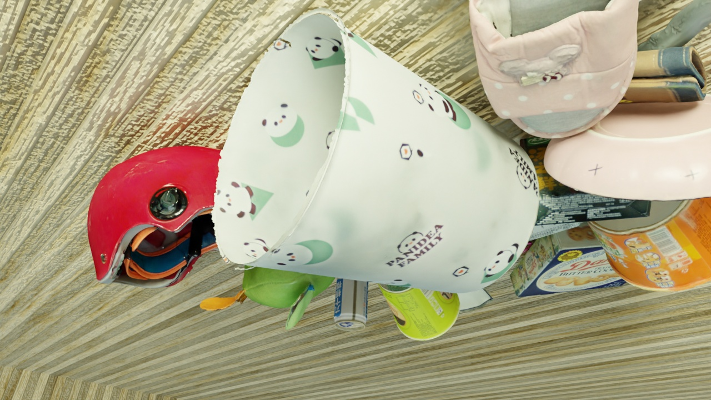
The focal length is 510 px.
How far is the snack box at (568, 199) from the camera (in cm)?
54.8
